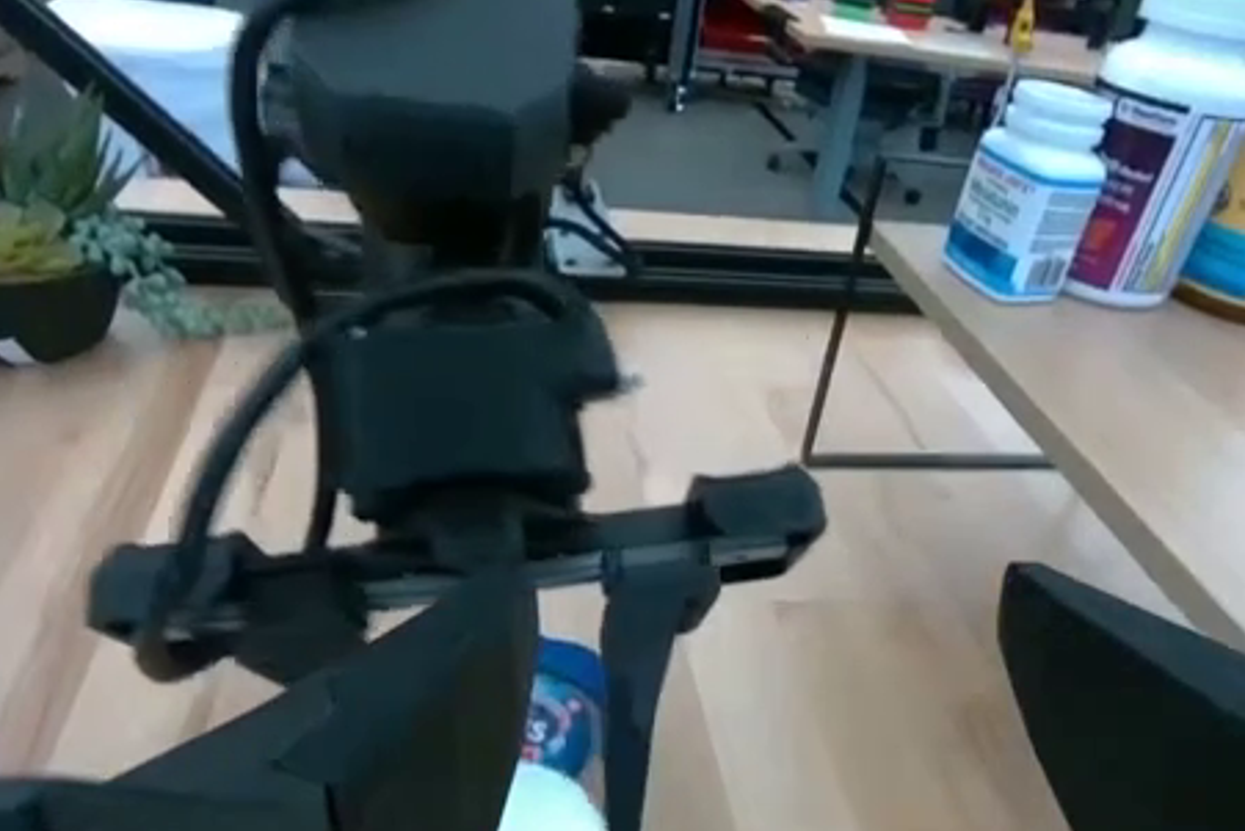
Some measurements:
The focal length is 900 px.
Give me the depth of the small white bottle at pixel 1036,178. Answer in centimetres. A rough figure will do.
I'd estimate 36 centimetres.
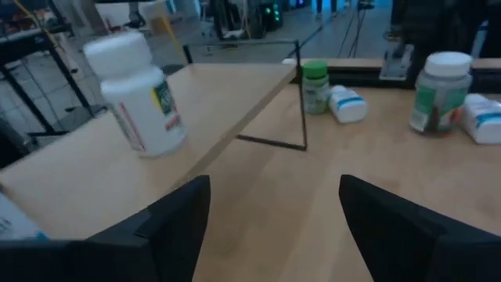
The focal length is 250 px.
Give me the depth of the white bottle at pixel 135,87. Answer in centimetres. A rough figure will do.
I'd estimate 19 centimetres.
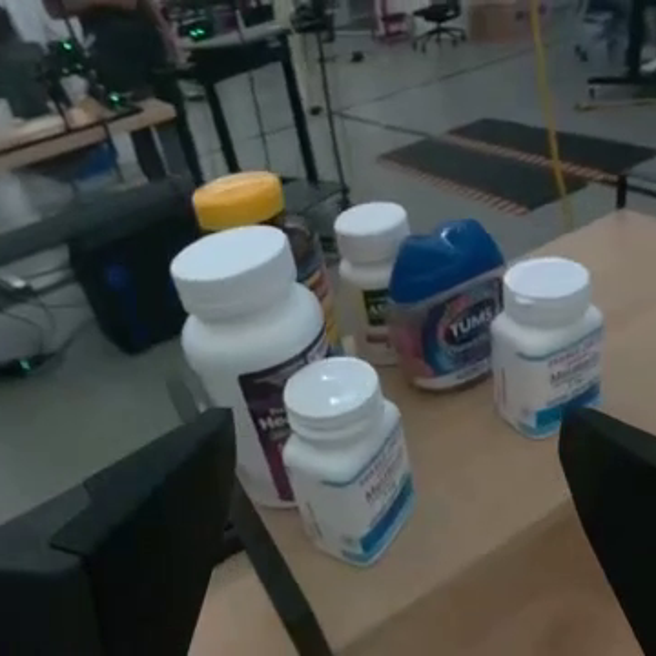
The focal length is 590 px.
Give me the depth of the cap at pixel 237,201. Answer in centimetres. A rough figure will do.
I'd estimate 29 centimetres.
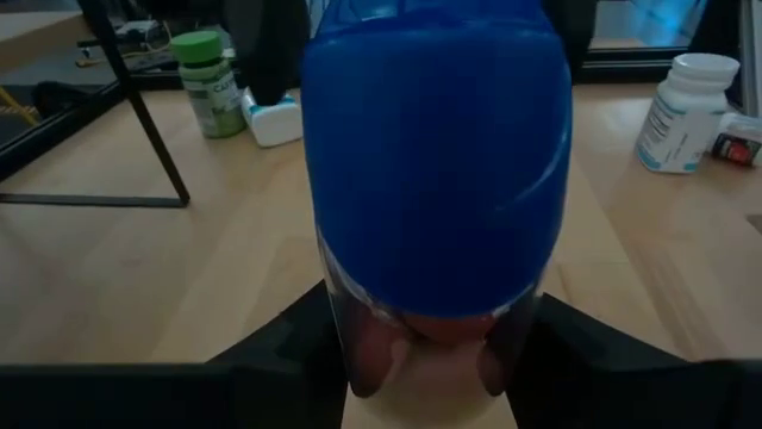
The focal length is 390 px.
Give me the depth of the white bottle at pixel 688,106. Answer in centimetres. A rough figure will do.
I'd estimate 28 centimetres.
